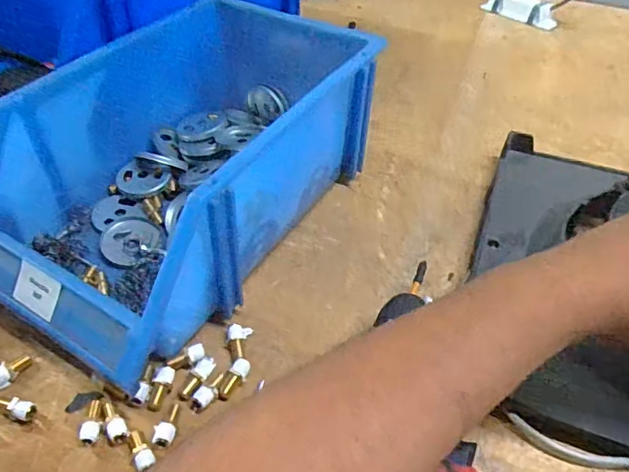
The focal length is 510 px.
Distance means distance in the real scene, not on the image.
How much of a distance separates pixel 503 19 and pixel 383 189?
45.6 centimetres

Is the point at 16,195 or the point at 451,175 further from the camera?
the point at 451,175

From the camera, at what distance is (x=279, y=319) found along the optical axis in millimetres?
394

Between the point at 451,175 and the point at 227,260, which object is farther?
the point at 451,175

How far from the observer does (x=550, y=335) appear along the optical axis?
0.826 feet

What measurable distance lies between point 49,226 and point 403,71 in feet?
1.562

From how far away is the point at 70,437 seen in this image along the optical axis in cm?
31.8

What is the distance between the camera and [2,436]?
0.311 m

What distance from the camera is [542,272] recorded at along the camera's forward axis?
26.0 centimetres

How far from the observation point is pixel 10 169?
0.374m

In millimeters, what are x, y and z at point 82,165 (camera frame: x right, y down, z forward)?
(-204, -62, 441)

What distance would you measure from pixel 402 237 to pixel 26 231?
32.0 centimetres

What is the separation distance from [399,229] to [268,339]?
168 millimetres

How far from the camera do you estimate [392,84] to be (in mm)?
657

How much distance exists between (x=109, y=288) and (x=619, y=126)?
57.8 centimetres

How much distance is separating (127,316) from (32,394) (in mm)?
106

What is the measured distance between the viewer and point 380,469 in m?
0.218

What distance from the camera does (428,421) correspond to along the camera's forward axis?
231 mm

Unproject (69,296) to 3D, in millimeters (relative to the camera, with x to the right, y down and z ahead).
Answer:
(-164, 41, 333)

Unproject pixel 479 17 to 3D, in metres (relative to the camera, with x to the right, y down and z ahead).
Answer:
(0.250, -0.333, 0.822)

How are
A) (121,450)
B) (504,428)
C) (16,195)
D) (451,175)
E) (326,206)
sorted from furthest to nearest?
(451,175) → (326,206) → (16,195) → (504,428) → (121,450)

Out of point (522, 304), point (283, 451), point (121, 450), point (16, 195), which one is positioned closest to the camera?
point (283, 451)

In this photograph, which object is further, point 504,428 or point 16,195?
point 16,195
